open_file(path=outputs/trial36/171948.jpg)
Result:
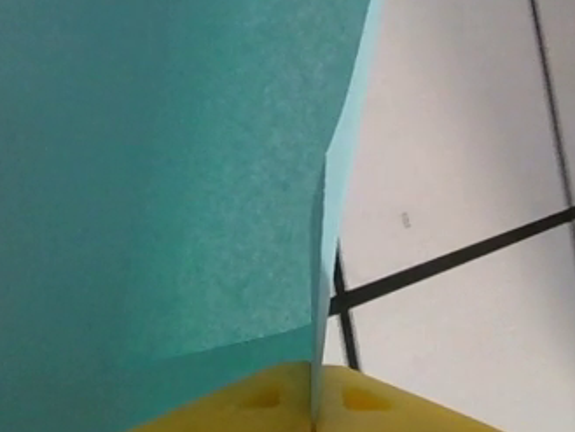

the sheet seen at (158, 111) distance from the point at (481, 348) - 4.3 inches
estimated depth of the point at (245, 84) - 5.7 inches
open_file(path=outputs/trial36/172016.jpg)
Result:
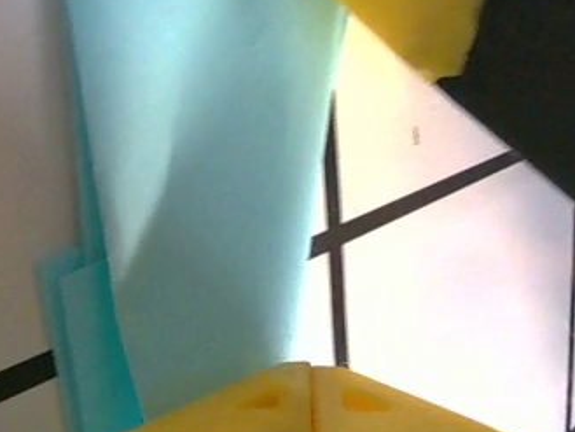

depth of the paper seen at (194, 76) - 3.8 inches
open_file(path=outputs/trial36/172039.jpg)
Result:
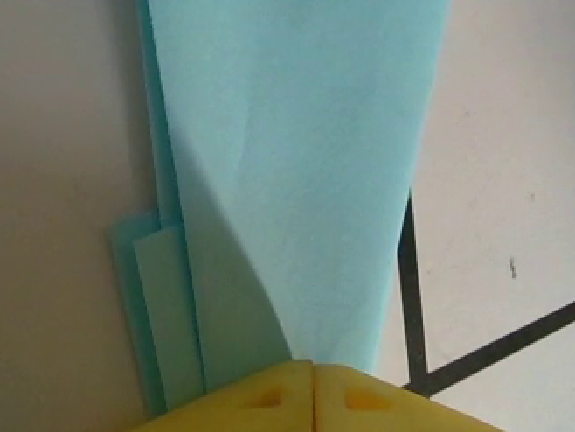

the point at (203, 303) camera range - 3.4 inches
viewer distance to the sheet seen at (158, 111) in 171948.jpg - 5.1 inches
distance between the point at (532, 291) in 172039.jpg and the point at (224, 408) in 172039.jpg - 2.8 inches
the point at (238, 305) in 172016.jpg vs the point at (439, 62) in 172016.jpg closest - the point at (439, 62) in 172016.jpg
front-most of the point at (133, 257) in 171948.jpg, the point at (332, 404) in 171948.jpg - the point at (332, 404) in 171948.jpg
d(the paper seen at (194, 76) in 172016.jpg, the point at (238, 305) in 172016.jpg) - 1.5 inches
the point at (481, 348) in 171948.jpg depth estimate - 7.3 inches
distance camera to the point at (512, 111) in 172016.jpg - 3.1 inches
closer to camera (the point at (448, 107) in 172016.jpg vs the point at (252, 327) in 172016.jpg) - the point at (252, 327) in 172016.jpg
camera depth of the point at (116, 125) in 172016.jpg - 3.5 inches
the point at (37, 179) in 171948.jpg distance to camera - 4.5 inches
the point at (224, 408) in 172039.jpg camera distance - 3.1 inches
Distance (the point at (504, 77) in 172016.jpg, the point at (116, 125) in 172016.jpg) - 1.9 inches
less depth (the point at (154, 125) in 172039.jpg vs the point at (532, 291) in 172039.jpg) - the point at (154, 125) in 172039.jpg
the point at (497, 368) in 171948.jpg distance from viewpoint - 7.4 inches
